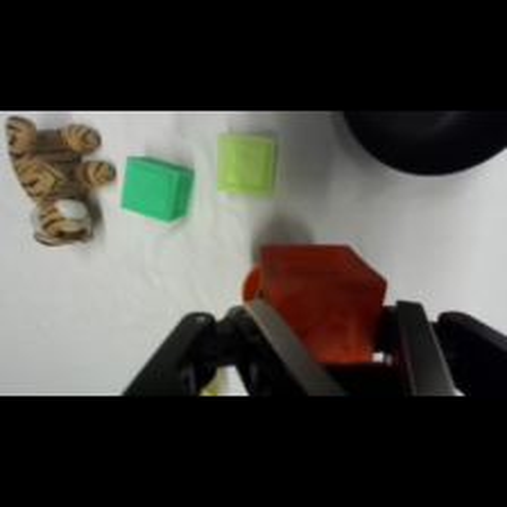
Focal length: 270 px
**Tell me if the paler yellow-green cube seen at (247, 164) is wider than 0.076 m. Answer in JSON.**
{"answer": false}

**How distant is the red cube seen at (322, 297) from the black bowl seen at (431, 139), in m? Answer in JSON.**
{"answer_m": 0.265}

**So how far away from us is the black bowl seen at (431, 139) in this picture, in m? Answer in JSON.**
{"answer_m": 0.284}

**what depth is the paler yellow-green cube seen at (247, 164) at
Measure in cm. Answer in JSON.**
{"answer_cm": 27.0}

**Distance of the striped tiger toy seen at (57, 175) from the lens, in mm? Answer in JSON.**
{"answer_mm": 267}

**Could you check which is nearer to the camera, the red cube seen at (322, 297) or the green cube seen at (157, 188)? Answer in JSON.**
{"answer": "red cube"}

